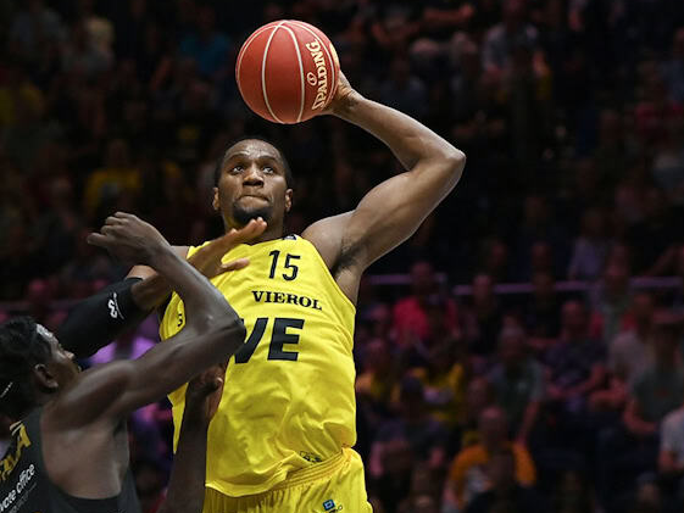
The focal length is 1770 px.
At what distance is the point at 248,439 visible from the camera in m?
6.34

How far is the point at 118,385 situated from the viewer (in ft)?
16.3

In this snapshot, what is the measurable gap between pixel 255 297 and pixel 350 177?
26.2 ft

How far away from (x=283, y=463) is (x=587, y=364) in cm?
693

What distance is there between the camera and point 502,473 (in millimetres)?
11798

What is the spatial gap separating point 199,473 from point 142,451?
7.55 meters

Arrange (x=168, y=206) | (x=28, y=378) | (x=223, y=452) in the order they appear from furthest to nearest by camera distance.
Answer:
(x=168, y=206), (x=223, y=452), (x=28, y=378)

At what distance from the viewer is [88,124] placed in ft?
55.5

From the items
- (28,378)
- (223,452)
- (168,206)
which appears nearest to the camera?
(28,378)

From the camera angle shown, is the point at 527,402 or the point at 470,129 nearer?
the point at 527,402

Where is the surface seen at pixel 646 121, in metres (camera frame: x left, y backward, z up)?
(-2.52, -14.69, 1.12)

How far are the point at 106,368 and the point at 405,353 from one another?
26.9 ft

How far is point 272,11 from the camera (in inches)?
666

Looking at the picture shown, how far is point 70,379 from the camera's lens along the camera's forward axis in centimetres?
511

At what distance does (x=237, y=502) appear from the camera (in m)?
6.41

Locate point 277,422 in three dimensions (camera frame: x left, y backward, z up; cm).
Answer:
(23, -634, -60)

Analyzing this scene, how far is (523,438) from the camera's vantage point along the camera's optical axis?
41.2 ft

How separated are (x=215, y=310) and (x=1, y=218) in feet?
36.5

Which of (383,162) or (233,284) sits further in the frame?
(383,162)

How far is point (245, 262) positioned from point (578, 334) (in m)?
7.23

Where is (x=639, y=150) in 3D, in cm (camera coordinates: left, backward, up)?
(-243, -1448, 87)

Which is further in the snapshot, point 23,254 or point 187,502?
point 23,254

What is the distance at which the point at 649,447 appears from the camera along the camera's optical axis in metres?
12.3
